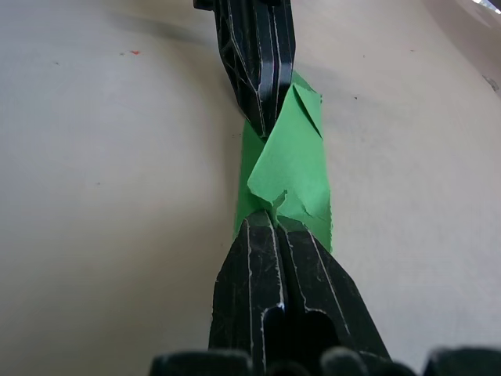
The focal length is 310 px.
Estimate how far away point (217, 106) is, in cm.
14.4
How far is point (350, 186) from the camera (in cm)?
13.7
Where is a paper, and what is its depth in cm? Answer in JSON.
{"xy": [284, 180], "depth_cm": 11.0}
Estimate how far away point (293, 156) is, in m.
0.119
